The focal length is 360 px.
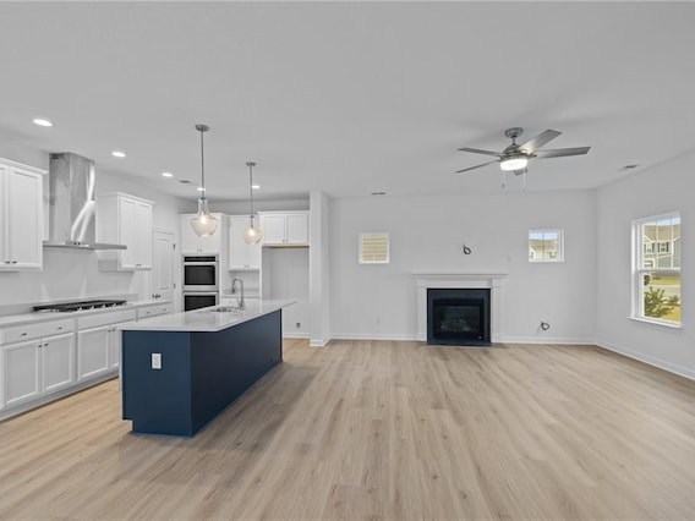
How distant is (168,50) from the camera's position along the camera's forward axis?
2.24 m

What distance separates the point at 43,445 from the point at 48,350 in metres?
1.14

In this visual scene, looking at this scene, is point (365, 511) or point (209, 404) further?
point (209, 404)

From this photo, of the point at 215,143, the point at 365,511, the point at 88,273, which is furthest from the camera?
the point at 88,273

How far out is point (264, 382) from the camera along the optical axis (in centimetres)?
446

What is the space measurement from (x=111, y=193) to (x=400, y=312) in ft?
17.0

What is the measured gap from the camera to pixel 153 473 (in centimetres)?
244

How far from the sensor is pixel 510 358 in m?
5.65

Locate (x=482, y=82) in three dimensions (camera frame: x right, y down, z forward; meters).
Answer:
(1.01, -1.33, 2.70)

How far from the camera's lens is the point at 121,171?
202 inches

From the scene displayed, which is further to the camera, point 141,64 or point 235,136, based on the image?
point 235,136

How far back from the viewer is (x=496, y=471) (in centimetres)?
250

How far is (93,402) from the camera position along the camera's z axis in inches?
148

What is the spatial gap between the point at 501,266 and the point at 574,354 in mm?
1877

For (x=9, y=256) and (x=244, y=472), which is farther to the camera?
(x=9, y=256)

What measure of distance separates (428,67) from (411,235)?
185 inches

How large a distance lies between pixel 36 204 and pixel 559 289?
312 inches

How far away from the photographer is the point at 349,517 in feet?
6.66

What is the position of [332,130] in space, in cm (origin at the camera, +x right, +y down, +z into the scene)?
(-15, -131, 363)

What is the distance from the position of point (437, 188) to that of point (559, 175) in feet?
6.12

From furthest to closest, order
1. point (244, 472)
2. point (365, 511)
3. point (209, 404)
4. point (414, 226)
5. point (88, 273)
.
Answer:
point (414, 226) > point (88, 273) > point (209, 404) > point (244, 472) > point (365, 511)

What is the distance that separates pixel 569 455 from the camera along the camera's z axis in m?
2.72

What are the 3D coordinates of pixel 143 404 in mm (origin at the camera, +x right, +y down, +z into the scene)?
(-1757, 1240, 3075)
